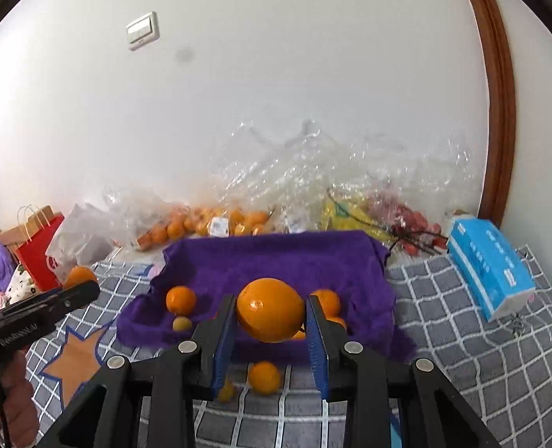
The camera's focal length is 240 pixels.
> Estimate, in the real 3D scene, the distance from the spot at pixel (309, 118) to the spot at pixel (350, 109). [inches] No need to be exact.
3 inches
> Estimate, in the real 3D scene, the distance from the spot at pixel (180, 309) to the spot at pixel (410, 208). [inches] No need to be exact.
16 inches
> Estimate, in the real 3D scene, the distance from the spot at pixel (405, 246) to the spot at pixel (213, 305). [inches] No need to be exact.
13 inches
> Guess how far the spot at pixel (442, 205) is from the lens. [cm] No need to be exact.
41 centimeters
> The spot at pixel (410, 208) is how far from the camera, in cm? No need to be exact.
38 centimeters
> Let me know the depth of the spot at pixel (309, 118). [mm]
448 millimeters
